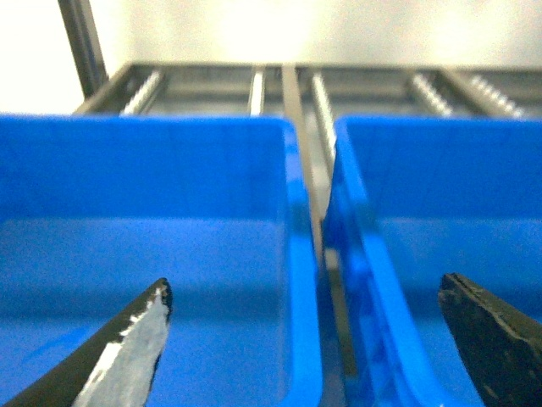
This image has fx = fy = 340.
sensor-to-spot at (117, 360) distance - 7.0 cm
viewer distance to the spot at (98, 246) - 45.2 cm
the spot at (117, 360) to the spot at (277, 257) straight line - 36.5 cm
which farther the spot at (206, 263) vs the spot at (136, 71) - The spot at (136, 71)
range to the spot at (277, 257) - 43.3 cm
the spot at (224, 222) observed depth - 48.0 cm
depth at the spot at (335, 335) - 34.9 cm
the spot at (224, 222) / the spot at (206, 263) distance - 7.0 cm
